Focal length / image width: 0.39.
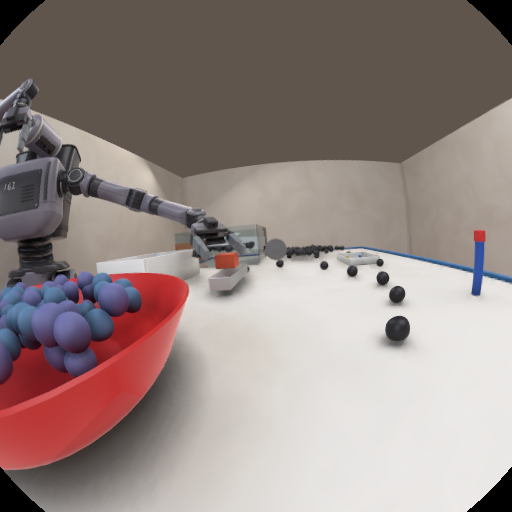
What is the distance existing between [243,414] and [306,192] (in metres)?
2.636

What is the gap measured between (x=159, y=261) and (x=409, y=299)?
590mm

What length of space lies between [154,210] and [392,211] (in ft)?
9.497

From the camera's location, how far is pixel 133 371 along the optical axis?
7.1cm

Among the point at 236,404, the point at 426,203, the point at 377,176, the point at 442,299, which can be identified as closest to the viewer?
the point at 236,404

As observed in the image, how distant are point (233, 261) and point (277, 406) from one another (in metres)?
0.379

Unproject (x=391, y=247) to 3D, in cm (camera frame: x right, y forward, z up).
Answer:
(192.5, 238.8, 12.1)

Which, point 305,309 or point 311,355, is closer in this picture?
point 311,355

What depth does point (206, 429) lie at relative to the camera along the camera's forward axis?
3.89 inches

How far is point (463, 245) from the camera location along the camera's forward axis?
124.5 centimetres

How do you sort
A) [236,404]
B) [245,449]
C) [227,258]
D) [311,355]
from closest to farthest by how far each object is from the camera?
[245,449], [236,404], [311,355], [227,258]

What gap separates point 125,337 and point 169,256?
1.231 feet

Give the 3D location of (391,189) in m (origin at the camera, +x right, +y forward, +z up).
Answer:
(1.941, 2.296, 0.953)

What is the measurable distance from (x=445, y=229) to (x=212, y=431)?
263.2 centimetres

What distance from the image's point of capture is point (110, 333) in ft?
0.425

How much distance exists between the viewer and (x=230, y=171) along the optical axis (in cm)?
257.8

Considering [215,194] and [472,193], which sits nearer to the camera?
[472,193]

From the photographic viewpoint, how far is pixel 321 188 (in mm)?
2445

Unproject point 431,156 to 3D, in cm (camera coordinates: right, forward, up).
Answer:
(207.7, 150.0, 117.8)

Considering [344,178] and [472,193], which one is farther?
[344,178]

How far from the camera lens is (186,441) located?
86mm

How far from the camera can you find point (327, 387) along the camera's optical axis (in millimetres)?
134

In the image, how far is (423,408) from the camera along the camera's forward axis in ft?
0.250
